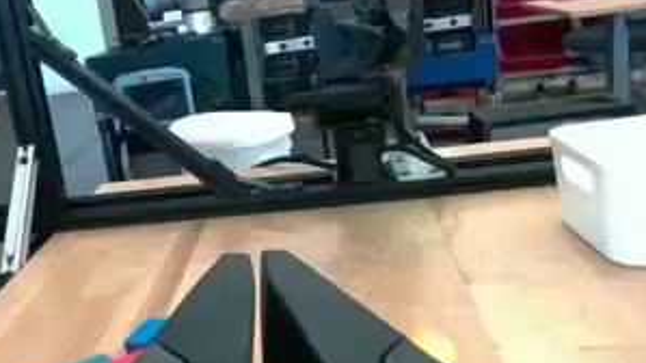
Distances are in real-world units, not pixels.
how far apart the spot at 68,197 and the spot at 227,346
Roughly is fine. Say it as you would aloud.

seventy-nine centimetres

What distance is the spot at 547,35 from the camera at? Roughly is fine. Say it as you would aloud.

three hundred eighty-five centimetres

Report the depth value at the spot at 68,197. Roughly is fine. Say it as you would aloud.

eighty-one centimetres

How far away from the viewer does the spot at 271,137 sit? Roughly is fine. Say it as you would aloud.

two hundred three centimetres

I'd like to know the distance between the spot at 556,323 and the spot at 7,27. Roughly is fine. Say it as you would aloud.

fifty-nine centimetres

